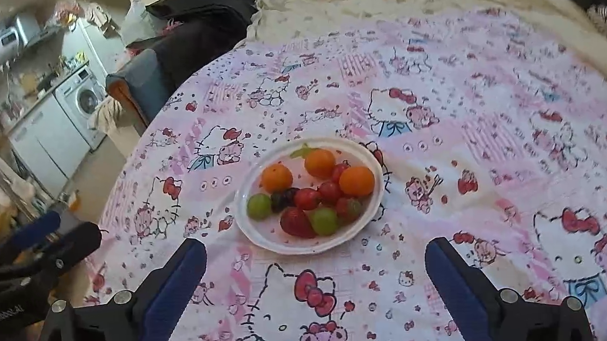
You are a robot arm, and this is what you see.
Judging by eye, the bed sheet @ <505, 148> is 11.7 inches from the camera.
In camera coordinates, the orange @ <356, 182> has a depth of 12.5 inches.
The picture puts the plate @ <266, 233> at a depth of 13.0 inches.
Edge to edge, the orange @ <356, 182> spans 1.7 inches.
